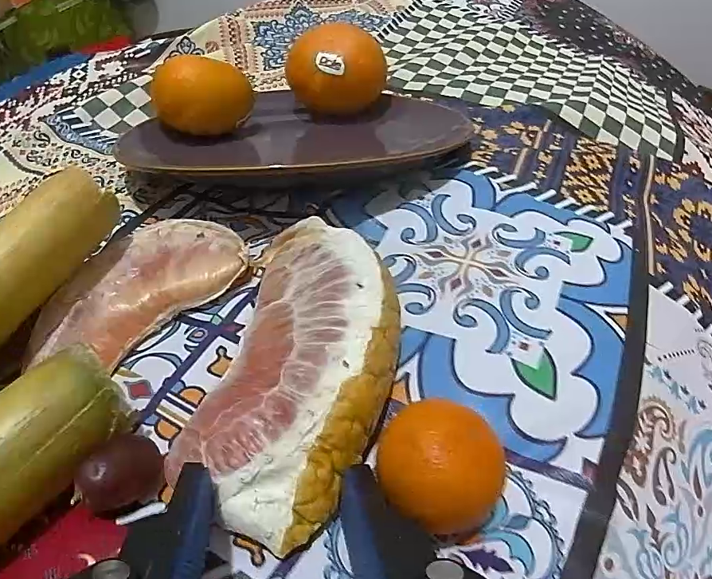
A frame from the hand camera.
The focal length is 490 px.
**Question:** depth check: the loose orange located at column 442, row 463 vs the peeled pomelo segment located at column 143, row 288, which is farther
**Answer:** peeled pomelo segment

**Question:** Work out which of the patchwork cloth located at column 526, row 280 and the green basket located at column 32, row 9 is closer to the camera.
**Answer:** patchwork cloth

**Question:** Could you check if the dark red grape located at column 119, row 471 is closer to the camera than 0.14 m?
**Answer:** yes

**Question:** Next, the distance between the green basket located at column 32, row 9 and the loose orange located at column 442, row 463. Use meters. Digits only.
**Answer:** 1.626

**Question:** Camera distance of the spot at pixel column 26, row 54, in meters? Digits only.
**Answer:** 1.151

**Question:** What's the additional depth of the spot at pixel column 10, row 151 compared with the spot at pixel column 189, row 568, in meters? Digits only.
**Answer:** 0.187

